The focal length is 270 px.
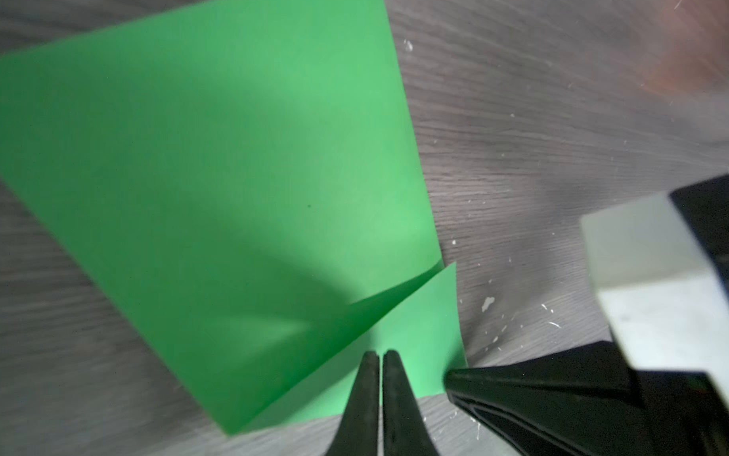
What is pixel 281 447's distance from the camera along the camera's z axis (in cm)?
11.1

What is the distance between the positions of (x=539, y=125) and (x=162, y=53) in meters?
0.16

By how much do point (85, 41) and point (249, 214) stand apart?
50 mm

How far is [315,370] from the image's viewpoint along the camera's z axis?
10.9cm

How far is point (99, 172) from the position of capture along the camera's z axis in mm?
68

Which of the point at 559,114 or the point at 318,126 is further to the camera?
the point at 559,114

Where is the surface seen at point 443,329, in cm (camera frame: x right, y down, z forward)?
(4.1, 4.8, 13.6)

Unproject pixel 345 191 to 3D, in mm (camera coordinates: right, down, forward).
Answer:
(-6, -13, 97)

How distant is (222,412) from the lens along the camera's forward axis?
0.315 ft

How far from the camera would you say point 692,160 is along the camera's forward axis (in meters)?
0.27

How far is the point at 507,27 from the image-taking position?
116 millimetres

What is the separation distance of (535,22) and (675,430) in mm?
159

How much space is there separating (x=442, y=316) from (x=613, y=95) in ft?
0.60

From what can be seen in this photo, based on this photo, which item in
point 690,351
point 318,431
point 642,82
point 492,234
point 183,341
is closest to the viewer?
point 690,351

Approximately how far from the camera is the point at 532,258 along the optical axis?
16.5cm

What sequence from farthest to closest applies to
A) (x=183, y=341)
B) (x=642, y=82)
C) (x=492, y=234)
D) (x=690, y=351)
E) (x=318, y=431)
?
(x=642, y=82) > (x=492, y=234) > (x=318, y=431) > (x=183, y=341) > (x=690, y=351)

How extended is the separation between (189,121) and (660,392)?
163mm

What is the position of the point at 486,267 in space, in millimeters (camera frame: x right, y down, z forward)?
(68, 20, 146)

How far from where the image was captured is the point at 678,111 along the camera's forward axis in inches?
8.86

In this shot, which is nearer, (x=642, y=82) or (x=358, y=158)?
(x=358, y=158)

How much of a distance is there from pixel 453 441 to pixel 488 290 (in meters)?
0.09

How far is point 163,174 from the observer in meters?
0.07

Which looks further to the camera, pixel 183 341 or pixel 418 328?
pixel 418 328
